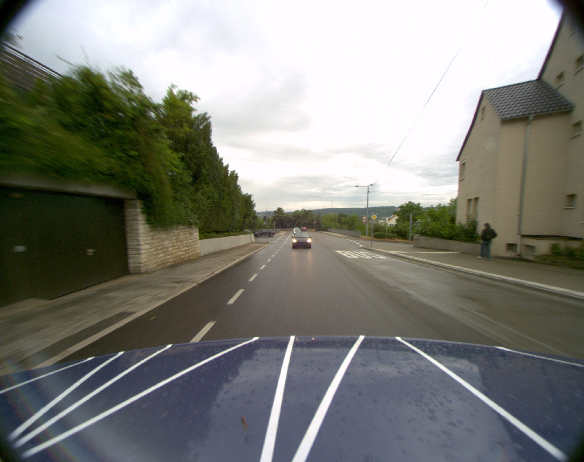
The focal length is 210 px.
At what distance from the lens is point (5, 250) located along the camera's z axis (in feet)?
13.5

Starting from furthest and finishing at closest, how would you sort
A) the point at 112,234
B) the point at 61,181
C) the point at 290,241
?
the point at 290,241 > the point at 112,234 > the point at 61,181

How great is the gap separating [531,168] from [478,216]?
3749 millimetres

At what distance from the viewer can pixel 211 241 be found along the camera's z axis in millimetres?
13478

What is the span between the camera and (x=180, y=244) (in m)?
9.51

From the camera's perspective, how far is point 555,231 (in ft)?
32.2

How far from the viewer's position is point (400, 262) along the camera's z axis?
1135 cm

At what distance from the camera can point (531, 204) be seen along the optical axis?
33.2ft

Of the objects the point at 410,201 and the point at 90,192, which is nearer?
the point at 90,192

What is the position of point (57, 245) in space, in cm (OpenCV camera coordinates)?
(-570, 30, 495)

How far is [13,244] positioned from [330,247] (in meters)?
18.0

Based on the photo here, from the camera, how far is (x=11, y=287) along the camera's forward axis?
418 cm

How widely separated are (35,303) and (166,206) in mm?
4165

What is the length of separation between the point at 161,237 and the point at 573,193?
1779 centimetres

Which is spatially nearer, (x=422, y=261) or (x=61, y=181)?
(x=61, y=181)

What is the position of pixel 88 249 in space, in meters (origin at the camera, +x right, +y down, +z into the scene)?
(-5.75, 0.47, 5.76)

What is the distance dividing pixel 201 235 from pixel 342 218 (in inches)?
2302

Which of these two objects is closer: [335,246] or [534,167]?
[534,167]

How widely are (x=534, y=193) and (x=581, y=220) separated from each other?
204 cm

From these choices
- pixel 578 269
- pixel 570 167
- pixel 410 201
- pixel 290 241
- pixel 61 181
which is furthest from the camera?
pixel 410 201

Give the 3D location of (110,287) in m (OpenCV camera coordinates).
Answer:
(-5.53, 1.63, 6.22)

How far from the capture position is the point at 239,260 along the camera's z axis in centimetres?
1117

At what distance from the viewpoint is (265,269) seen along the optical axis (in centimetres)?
888
